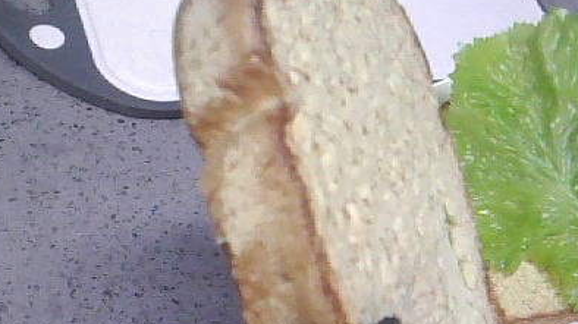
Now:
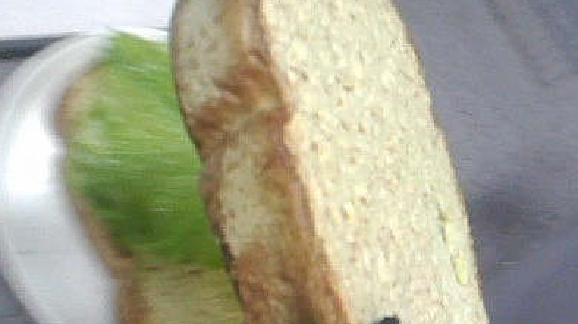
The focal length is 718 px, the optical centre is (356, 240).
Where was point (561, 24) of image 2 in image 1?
out of view
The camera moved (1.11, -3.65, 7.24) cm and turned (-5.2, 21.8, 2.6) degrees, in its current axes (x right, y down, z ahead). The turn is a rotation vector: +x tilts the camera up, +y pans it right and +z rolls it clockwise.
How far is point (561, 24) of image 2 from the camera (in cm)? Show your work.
In image 1: out of view, so can't triangulate
Estimated depth ~ 71.2 cm
